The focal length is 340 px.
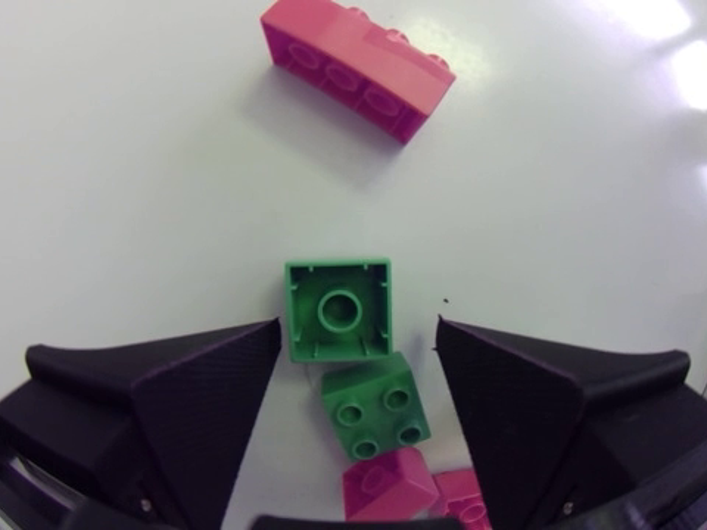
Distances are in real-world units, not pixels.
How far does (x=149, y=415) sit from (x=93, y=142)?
0.130 meters

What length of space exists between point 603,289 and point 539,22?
0.138 meters

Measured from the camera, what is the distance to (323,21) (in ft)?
0.274

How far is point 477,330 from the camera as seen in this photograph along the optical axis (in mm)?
94

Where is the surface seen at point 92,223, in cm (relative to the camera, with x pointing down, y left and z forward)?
(-1.6, 11.5, 11.3)

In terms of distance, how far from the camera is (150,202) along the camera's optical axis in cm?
11.5

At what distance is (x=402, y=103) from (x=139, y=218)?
0.357 ft

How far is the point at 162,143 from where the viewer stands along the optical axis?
11.3cm

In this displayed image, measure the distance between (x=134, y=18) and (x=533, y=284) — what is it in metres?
0.228

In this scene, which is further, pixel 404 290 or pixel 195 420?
pixel 404 290

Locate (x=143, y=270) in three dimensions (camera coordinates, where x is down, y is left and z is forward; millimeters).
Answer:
(4, 85, 116)

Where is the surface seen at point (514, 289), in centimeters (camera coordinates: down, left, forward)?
(1.1, -6.6, 12.6)

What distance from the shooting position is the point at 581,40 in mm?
119

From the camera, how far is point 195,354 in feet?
0.223

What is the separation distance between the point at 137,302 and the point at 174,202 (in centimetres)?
4.5

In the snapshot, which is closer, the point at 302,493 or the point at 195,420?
the point at 195,420

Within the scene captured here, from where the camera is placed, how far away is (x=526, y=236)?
124 mm

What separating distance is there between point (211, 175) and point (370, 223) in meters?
0.063

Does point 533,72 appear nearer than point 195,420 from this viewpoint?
No

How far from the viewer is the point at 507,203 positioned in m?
0.123

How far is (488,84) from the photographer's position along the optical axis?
0.389ft
